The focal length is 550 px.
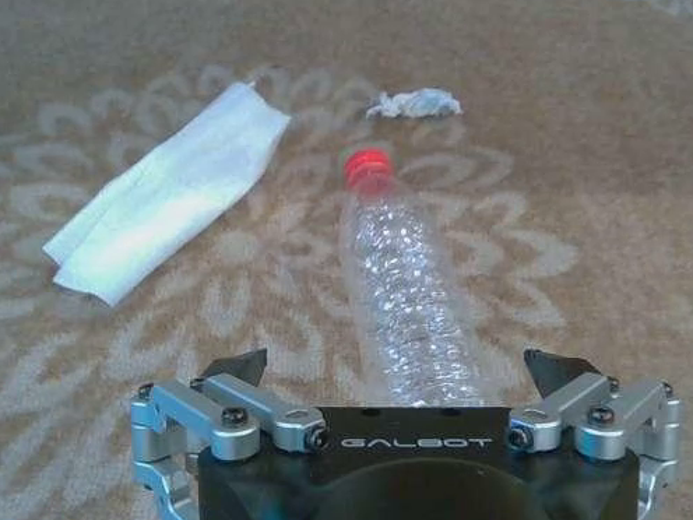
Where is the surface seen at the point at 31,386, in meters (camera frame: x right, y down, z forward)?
(-0.172, 0.069, 0.308)

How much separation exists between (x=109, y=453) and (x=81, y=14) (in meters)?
0.462

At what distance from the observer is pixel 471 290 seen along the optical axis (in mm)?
357

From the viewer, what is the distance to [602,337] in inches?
13.25

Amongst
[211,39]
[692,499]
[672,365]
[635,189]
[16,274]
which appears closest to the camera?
[692,499]

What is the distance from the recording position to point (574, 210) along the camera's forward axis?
0.404 metres

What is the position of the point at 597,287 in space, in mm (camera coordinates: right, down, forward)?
(169, 18, 361)

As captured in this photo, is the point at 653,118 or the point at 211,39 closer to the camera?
the point at 653,118

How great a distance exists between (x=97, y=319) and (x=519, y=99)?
38.9cm

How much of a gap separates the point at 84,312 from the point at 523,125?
1.213 ft

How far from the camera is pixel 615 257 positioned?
377 mm

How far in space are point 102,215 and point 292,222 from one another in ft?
0.402

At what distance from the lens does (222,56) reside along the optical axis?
515 mm

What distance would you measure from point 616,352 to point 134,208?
31.8 centimetres

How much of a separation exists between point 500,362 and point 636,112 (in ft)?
1.013

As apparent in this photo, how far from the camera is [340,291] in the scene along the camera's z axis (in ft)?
1.158

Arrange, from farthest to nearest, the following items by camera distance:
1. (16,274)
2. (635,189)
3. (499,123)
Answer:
(499,123) > (635,189) > (16,274)

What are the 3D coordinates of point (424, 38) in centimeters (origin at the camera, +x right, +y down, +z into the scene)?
(8.0, -22.8, 55.0)

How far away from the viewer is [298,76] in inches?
19.64

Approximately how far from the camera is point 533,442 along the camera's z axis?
12.4 centimetres

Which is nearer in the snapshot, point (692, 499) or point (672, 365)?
point (692, 499)

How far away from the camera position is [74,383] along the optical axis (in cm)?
31.0

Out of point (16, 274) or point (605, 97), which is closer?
point (16, 274)
